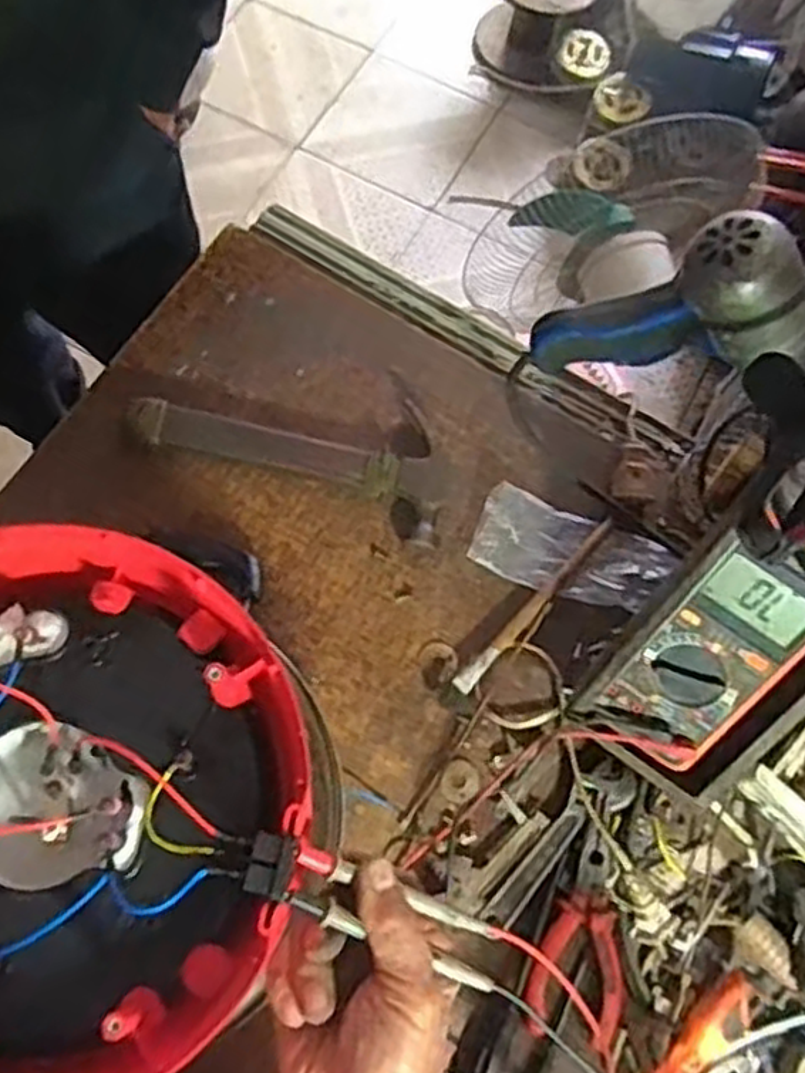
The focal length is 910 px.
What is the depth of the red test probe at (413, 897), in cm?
43.4
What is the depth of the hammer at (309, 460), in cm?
67.7
